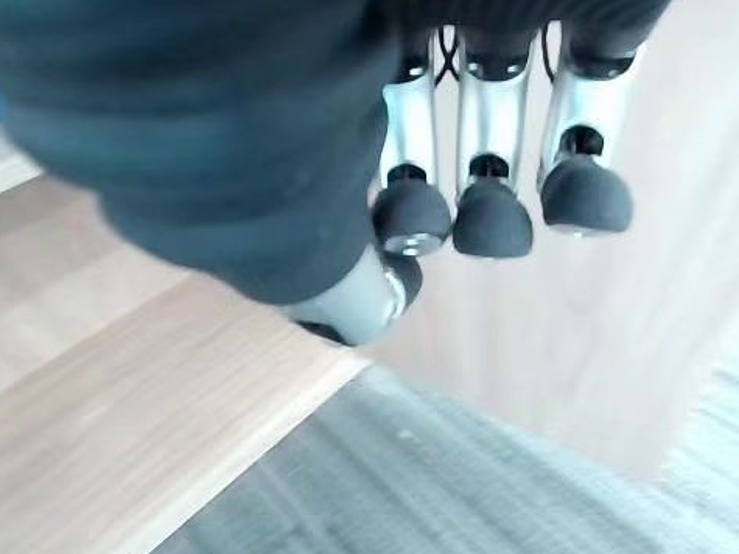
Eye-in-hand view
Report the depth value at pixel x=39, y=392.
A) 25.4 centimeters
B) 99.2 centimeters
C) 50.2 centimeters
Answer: C
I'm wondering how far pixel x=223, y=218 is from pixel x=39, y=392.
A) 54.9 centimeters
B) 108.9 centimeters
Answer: A
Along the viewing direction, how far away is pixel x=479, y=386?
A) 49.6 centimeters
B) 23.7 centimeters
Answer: A
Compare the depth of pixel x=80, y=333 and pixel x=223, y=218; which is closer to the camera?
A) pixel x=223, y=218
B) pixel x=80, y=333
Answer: A
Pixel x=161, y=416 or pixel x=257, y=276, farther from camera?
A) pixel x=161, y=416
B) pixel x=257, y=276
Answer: A
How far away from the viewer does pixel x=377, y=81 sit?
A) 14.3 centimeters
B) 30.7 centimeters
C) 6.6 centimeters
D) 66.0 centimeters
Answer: C
